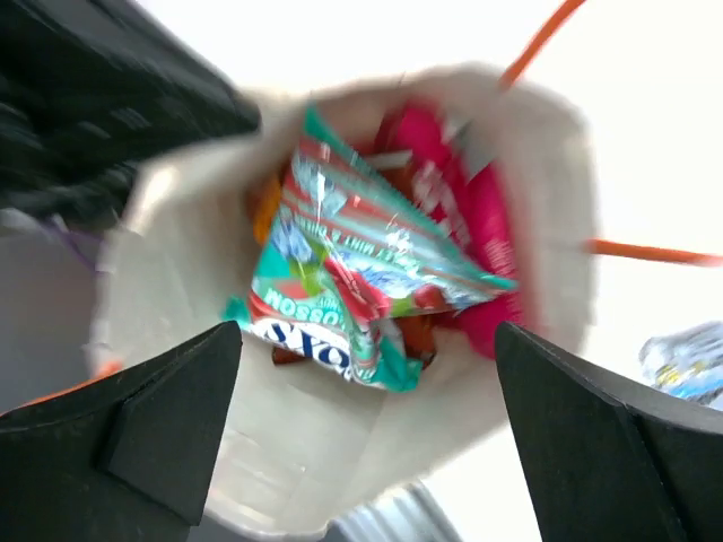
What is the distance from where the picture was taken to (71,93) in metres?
0.135

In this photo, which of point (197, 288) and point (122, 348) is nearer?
point (122, 348)

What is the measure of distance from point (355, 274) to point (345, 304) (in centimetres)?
2.1

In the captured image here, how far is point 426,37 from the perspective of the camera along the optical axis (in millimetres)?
399

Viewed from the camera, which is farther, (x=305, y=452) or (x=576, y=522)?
(x=305, y=452)

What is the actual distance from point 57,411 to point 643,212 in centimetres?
46.6

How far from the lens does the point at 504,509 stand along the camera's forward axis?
47.9 centimetres

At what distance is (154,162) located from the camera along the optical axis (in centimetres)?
17.8

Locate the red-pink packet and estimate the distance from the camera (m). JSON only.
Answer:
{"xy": [469, 219], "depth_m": 0.248}

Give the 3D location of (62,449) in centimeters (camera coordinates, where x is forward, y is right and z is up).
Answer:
(6.4, -4.5, -2.5)

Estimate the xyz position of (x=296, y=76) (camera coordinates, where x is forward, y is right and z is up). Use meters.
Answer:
(0.413, -0.069, 0.189)

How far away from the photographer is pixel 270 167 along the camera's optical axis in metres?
0.270

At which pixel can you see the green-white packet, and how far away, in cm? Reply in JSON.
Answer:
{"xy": [362, 277], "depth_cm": 24.6}

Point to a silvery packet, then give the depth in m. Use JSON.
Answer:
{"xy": [687, 360], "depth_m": 0.427}

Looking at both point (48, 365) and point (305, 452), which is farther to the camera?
point (48, 365)

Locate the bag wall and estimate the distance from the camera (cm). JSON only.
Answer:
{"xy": [328, 452], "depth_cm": 27.0}

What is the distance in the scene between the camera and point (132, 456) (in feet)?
0.270

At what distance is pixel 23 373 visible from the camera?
1.621 feet

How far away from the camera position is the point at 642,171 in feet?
1.333

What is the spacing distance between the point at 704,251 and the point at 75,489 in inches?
19.85

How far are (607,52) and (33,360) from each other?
66.4cm
